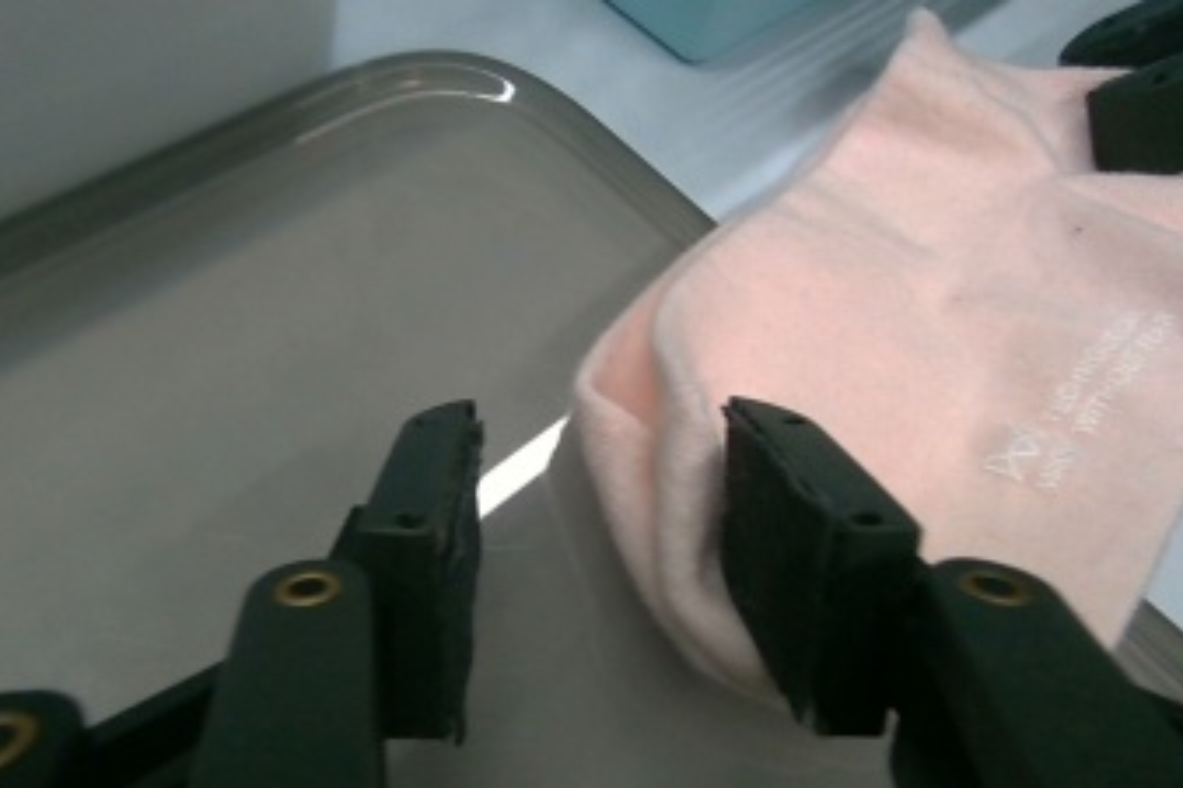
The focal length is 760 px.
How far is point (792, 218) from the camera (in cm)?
13.2
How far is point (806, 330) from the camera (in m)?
0.114
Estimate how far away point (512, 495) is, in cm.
12.2
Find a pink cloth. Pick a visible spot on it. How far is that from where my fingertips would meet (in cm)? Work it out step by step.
Where the fingertips would meet: pixel (587, 471), depth ≈ 11.4 cm
Pink cloth: pixel (988, 302), depth ≈ 12.3 cm
Forward = object depth − fingertip depth = 12.3 − 11.4 = 0.9 cm
Right of the fingertips ≈ 6.7 cm
Down from the fingertips ≈ -2.7 cm
Distance = √(forward² + right² + down²) = √(0.9² + 6.7² + (-2.7)²) = 7.3 cm
